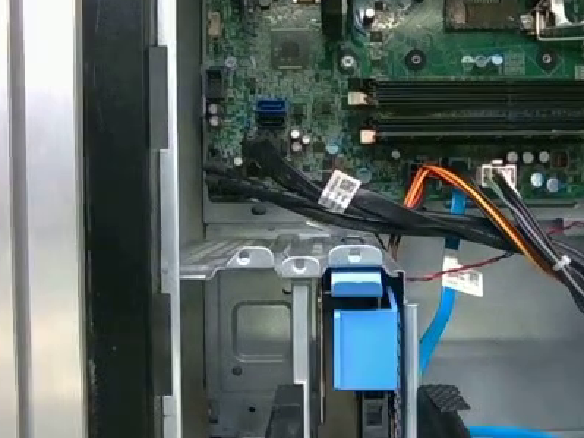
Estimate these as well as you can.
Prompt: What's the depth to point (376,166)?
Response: Maybe 324 mm.

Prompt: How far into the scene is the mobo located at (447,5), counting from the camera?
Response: It's about 318 mm away.

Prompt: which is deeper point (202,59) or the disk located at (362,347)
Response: Point (202,59), I'd say.

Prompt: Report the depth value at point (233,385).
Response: It's about 352 mm away.

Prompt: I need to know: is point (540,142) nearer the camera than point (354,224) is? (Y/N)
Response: N

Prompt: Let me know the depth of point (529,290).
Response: 343 mm from the camera.

